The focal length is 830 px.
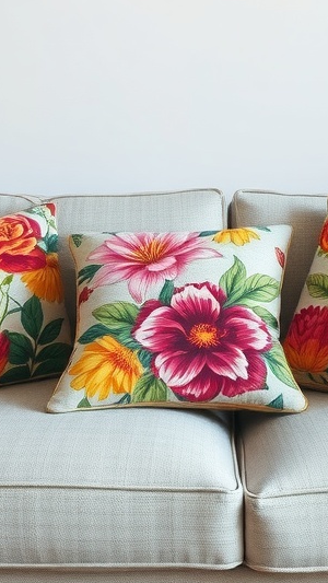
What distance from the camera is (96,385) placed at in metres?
1.63

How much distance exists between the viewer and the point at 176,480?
1.40 metres

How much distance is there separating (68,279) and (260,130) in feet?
2.33

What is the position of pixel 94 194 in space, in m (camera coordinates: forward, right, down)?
(2.30, -0.19, -0.27)

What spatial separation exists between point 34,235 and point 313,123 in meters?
0.87

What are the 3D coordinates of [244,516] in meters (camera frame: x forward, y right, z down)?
(1.40, 0.14, 0.38)

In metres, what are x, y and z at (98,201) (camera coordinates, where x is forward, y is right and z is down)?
(2.04, -0.16, -0.22)

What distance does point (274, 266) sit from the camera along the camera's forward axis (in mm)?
1771

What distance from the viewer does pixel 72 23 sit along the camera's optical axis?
2.26 m

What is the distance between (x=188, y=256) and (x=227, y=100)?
71cm

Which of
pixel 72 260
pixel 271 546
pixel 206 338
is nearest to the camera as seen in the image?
pixel 271 546

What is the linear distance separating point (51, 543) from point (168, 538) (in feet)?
0.64

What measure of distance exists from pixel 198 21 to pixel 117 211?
2.06 feet

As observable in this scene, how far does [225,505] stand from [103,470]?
214 mm

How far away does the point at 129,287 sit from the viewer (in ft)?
5.65

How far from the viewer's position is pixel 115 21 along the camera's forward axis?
2249 mm

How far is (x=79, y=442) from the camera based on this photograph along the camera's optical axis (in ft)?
4.88

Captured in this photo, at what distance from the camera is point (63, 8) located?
2250 mm

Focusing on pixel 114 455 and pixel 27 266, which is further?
pixel 27 266

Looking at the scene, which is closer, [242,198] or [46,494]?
[46,494]

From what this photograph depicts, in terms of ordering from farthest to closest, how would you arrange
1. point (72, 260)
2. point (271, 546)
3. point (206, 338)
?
point (72, 260)
point (206, 338)
point (271, 546)

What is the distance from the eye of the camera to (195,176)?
7.63 ft

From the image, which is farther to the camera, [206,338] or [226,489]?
[206,338]
